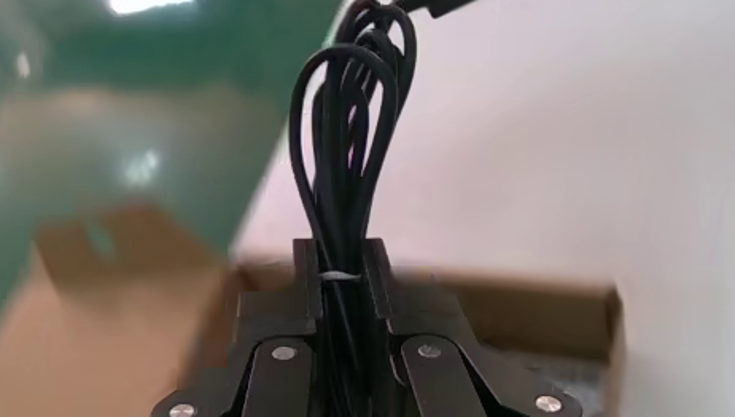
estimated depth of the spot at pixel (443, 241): 40.9 cm
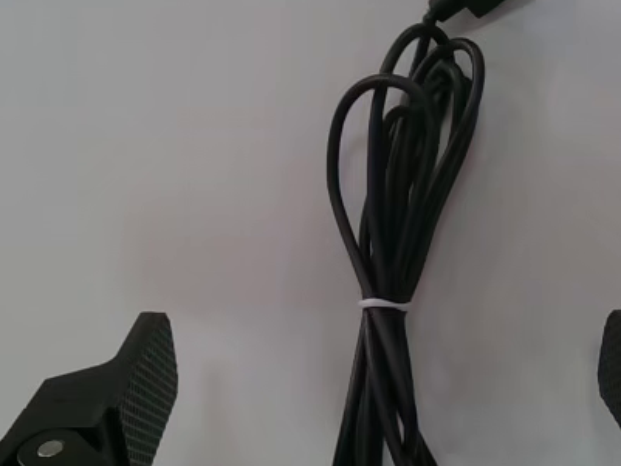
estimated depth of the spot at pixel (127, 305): 22.8 cm
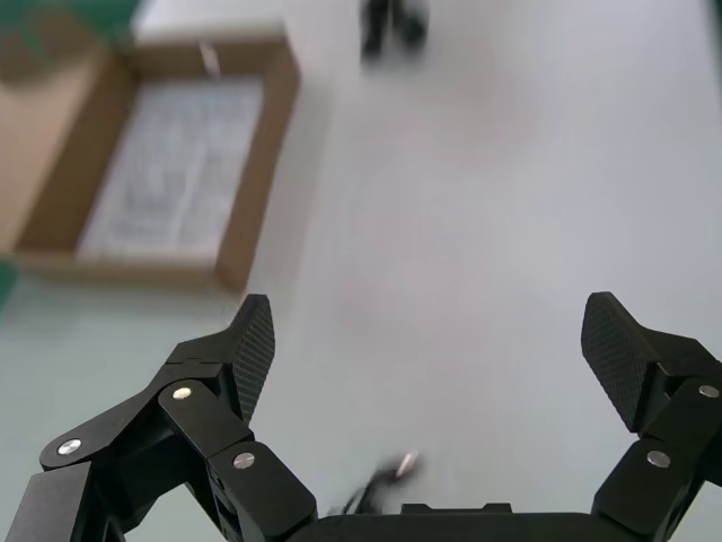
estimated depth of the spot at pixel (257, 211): 43.7 cm
